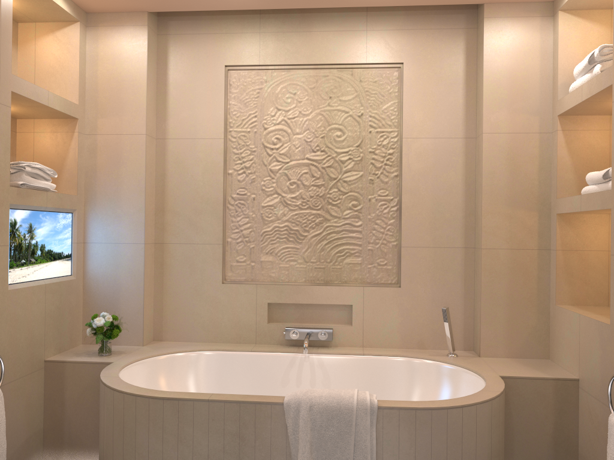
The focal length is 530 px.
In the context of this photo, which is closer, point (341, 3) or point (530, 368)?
point (530, 368)

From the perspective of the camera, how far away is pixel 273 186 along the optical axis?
3.22 m

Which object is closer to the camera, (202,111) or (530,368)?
(530,368)

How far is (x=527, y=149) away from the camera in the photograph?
9.58 feet

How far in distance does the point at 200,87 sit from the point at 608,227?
2.44 meters

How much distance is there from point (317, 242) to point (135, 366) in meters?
1.22

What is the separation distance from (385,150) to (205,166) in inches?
42.9

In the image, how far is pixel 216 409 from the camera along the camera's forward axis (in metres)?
2.14

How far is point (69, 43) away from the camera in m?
3.07

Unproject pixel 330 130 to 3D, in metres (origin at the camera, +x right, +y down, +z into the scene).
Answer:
(0.14, -0.60, 3.19)

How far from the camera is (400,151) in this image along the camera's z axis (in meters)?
3.14

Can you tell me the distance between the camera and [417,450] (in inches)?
81.6

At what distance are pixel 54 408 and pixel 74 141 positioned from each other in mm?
1470

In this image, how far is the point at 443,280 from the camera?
310cm

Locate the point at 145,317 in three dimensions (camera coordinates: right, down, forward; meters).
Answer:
(-0.95, 0.51, 3.13)

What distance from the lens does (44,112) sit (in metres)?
2.92

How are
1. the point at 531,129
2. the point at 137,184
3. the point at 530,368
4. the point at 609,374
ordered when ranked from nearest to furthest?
the point at 609,374 → the point at 530,368 → the point at 531,129 → the point at 137,184

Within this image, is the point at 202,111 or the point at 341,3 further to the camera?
the point at 202,111

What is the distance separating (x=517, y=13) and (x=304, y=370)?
90.6 inches

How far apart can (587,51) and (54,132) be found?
2986 mm

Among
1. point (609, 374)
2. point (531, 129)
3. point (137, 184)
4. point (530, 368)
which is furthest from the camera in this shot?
point (137, 184)

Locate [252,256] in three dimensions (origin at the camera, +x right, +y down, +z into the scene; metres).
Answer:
(-0.33, 0.16, 3.23)

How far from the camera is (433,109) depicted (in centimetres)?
311
